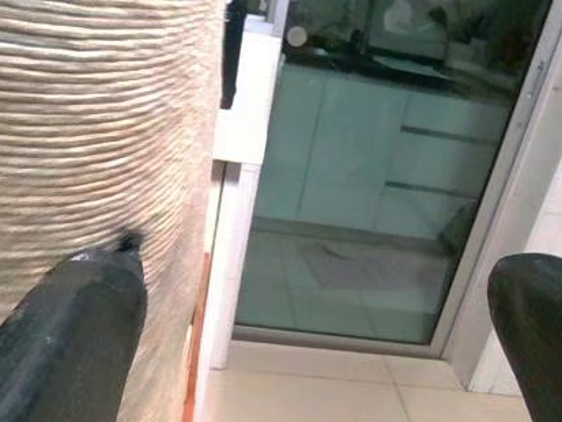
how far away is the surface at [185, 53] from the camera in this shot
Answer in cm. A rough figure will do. roughly 11 cm
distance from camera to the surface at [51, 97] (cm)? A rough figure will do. roughly 8 cm
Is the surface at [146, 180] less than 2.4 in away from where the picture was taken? no
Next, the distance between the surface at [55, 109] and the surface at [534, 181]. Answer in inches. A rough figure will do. roughly 45 in
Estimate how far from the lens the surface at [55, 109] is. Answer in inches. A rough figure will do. roughly 3 in
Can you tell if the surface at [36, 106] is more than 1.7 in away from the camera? yes
